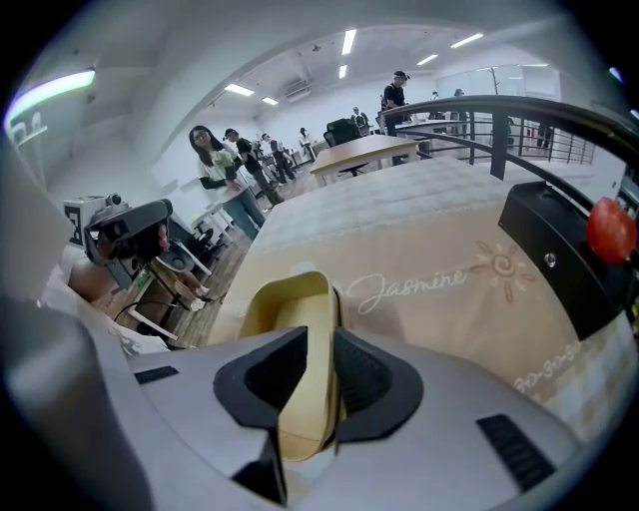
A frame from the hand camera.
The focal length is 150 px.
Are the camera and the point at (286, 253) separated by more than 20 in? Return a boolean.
False
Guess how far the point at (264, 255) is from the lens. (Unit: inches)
15.3
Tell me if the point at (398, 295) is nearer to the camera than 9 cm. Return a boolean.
False
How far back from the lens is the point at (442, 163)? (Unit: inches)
16.6
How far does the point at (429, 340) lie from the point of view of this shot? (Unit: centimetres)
13.4
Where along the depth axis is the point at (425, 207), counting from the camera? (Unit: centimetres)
29.1
